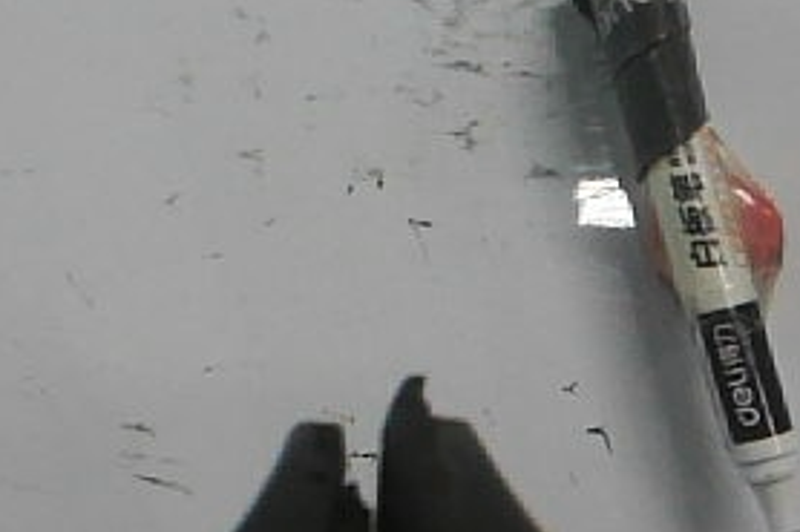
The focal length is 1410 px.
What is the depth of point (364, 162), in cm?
32.6
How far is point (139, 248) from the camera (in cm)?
32.8
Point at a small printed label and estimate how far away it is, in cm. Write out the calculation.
Position in the image: (746, 381)
Opposite edges: (725, 307), (762, 437)
Size in pixels = sqrt((762 - 725)**2 + (437 - 307)**2) = 135 px
Actual size ~ 2.7 cm
Depth = focal length * actual size / size in pixels = 1410 * 2.7 / 135 = 28.2 cm
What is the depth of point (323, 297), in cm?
32.4
